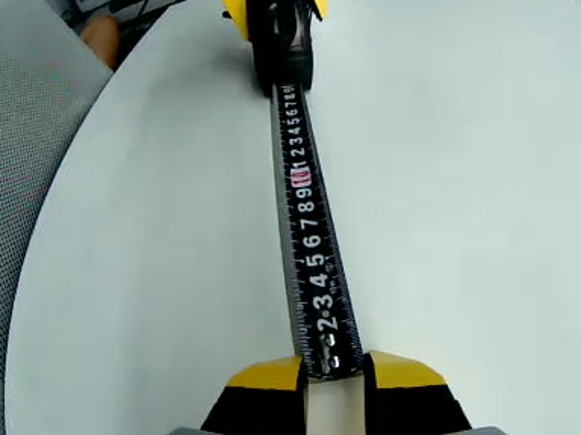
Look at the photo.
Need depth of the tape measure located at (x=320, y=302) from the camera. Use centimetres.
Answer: The camera is 12.4 cm from the tape measure located at (x=320, y=302).
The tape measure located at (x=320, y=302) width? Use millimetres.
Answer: Roughly 23 mm.
